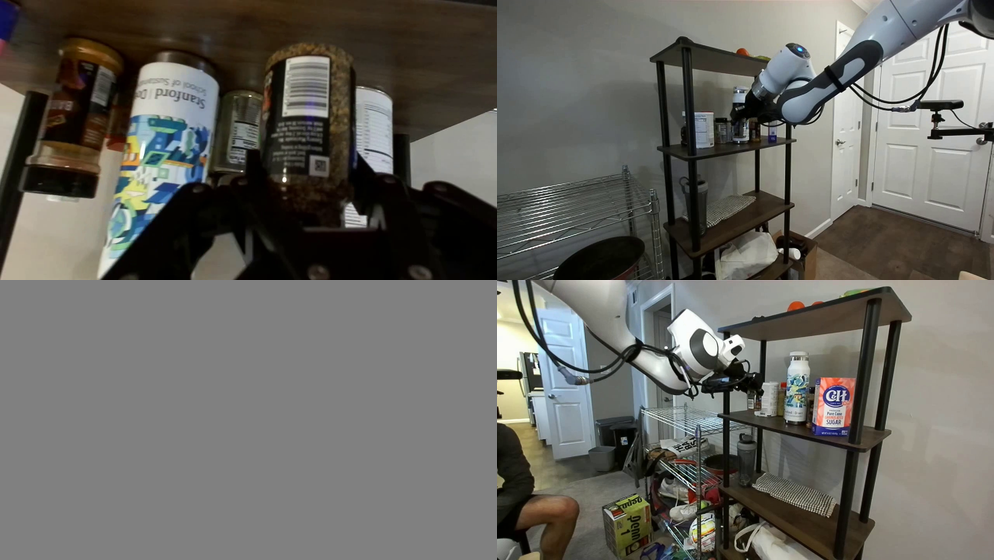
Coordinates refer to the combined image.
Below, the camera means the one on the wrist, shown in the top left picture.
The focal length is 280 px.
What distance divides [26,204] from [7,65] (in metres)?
0.293

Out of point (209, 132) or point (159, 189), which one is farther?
point (209, 132)

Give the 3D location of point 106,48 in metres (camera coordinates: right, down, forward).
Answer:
(-0.132, -0.084, 0.262)

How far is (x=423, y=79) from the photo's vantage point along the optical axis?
0.867 feet

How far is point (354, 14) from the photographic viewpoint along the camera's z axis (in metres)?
0.191

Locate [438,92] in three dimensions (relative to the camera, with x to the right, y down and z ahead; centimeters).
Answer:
(18.8, -4.9, 28.4)

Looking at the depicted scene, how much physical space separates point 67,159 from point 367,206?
0.230 meters

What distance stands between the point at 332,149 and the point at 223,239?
16.79 inches

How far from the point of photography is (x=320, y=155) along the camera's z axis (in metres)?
0.134

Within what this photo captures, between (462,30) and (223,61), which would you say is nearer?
(462,30)

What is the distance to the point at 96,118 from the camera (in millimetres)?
253

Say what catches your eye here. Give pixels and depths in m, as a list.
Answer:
- blackish bottle [311,117]: 0.139 m

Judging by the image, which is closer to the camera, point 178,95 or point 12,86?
point 178,95

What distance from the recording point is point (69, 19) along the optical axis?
0.756 feet

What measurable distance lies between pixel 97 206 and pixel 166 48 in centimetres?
38.1

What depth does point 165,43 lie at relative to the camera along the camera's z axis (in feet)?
0.823

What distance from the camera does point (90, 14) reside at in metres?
0.222

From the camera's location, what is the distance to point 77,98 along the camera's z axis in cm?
24.4
